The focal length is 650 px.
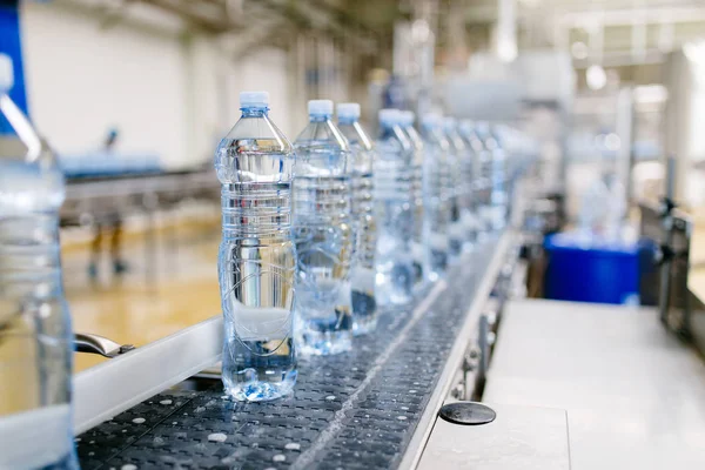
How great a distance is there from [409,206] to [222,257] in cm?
73

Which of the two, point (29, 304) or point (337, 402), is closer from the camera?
point (29, 304)

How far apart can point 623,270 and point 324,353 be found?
9.00 feet

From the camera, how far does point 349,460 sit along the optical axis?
76 cm

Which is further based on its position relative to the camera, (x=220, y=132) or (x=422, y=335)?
(x=220, y=132)

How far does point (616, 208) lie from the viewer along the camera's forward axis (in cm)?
431

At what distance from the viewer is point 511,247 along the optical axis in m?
2.73

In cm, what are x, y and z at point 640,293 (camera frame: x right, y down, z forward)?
(114, 23, 257)

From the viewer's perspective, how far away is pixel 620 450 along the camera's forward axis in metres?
1.04

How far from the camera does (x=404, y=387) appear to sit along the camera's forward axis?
1006mm

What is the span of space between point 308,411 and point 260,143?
1.40ft

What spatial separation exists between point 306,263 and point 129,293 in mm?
4370

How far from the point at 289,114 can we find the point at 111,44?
190 inches

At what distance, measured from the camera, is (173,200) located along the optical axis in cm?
581

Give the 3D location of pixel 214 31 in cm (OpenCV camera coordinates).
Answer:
(-183, -271, 863)

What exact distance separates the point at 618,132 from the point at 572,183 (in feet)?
2.85

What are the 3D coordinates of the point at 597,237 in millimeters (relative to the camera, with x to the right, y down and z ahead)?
(1428, 17, 3789)

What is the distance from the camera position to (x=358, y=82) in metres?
14.6

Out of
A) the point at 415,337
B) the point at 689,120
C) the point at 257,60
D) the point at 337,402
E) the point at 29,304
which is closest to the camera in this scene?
the point at 29,304

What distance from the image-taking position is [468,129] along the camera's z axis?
260 cm

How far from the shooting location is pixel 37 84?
699 centimetres

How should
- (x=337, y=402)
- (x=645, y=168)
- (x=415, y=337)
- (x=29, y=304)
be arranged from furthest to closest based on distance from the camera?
(x=645, y=168), (x=415, y=337), (x=337, y=402), (x=29, y=304)

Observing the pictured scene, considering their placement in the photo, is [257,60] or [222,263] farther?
[257,60]
